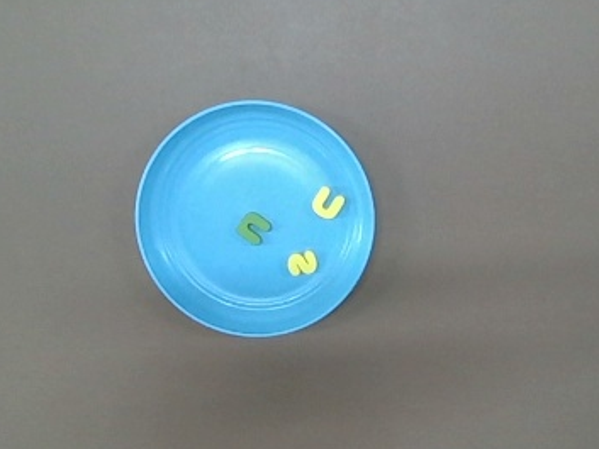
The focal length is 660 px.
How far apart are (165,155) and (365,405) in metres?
0.281

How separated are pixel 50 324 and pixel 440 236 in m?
0.353

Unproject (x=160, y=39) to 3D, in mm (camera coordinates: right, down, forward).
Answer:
(-115, -153, 551)

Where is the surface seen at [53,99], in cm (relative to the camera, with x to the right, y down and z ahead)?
(-20.7, -10.6, 56.2)

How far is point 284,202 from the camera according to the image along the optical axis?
56.1 cm

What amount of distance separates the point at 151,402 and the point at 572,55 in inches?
18.65

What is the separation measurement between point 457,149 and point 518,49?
0.096m

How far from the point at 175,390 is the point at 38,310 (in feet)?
0.461

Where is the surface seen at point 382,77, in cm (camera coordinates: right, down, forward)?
(7.0, -12.3, 54.7)

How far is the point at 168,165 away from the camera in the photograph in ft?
1.808

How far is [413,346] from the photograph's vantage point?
0.578 m

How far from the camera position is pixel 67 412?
0.602 m

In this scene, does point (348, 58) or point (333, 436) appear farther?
point (333, 436)

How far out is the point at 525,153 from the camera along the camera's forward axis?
1.806 ft

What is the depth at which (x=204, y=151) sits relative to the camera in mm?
556

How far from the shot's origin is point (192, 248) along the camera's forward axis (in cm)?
56.8

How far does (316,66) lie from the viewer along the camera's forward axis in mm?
549

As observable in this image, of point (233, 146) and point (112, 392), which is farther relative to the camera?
point (112, 392)

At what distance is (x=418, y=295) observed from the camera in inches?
22.51

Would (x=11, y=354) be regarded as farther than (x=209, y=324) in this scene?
Yes

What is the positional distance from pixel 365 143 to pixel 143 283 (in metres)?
0.229
